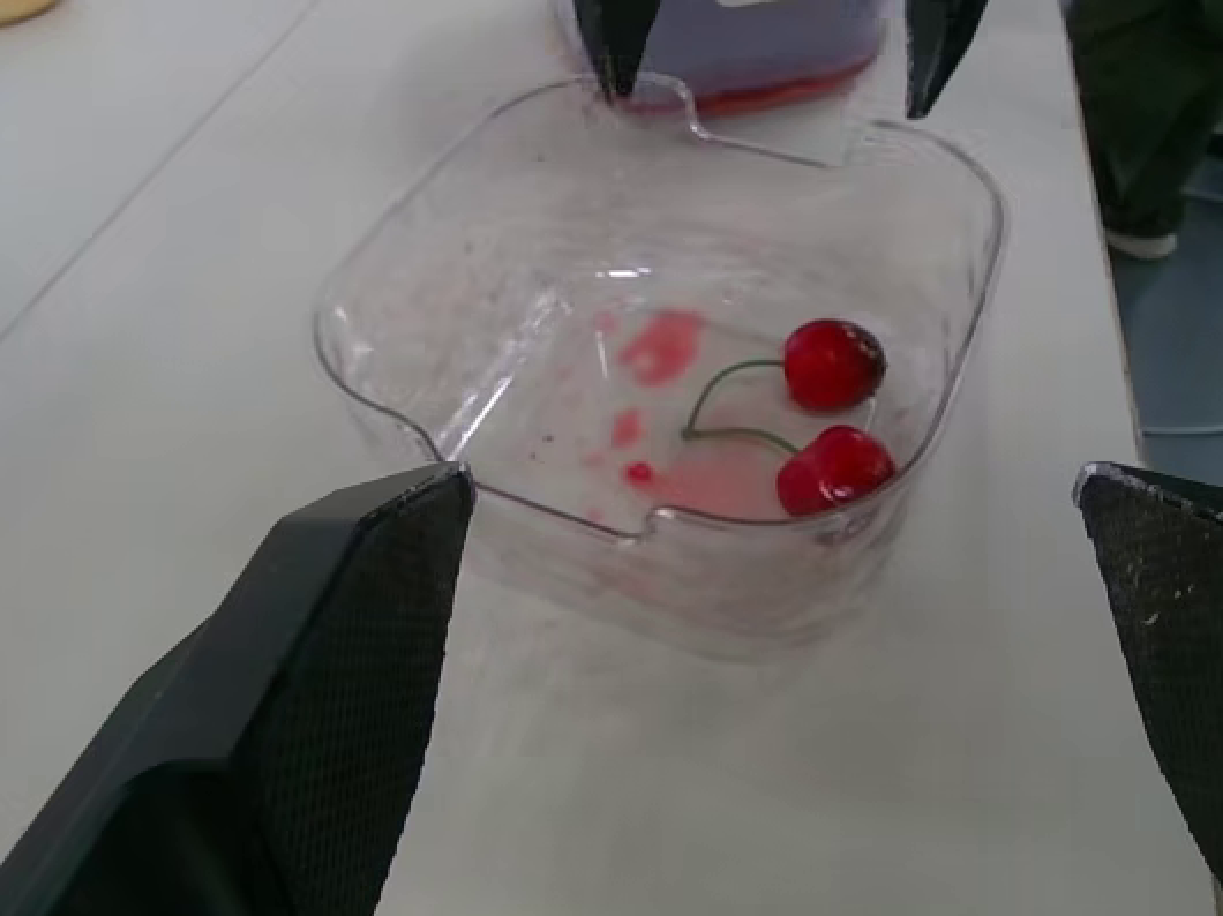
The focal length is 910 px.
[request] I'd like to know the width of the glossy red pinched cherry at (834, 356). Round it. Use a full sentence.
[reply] The real-world width of the glossy red pinched cherry at (834, 356) is close to 3 cm.
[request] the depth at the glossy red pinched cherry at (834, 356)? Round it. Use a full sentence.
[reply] In camera coordinates, the glossy red pinched cherry at (834, 356) has a depth of 27 cm.
